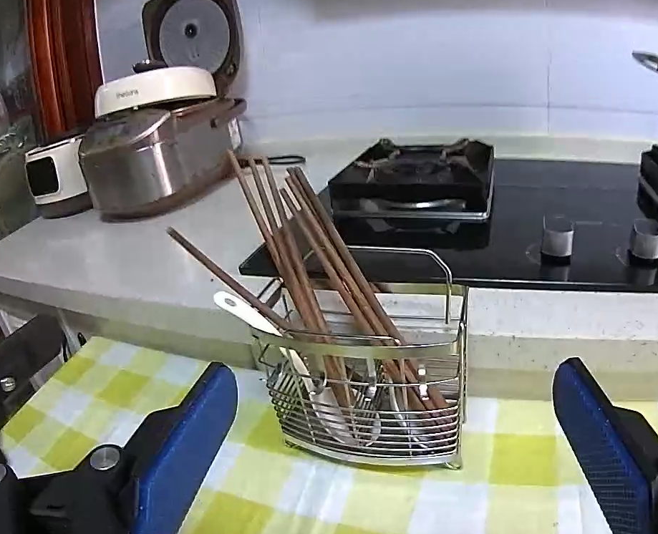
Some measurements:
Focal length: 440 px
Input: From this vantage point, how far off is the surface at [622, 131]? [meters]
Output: 0.715
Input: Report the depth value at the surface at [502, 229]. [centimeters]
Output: 50.2
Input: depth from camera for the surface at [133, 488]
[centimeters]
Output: 7.4
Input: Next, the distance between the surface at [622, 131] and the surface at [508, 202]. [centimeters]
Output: 40.9
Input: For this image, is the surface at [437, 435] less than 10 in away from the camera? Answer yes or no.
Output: No
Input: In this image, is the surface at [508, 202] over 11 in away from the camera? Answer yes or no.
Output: Yes
